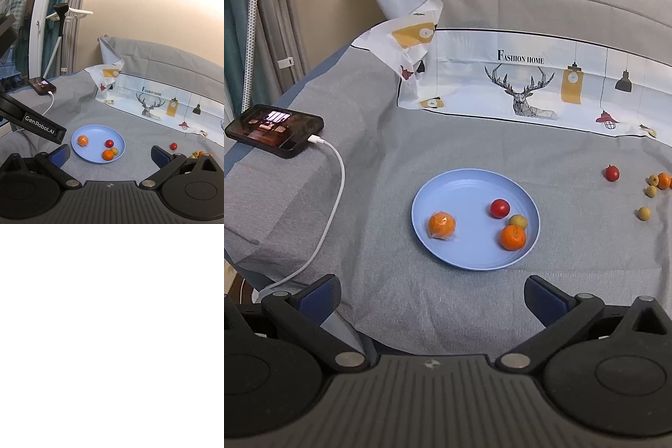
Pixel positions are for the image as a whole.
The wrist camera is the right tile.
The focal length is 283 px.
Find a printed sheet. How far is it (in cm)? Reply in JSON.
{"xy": [557, 81], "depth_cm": 66.3}
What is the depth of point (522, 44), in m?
0.618
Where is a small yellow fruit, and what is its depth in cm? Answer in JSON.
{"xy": [518, 221], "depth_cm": 40.8}
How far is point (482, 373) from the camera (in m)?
0.053
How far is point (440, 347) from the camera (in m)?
0.319
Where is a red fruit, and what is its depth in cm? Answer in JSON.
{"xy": [499, 208], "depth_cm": 42.5}
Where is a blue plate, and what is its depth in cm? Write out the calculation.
Pixel: (462, 191)
Edges: (411, 219), (540, 219)
Size in pixels = 540 - 411 = 129 px
True size ~ 19.6 cm
Distance from the camera = focal length * true size / size in pixels = 283 * 19.6 / 129 = 43.0 cm
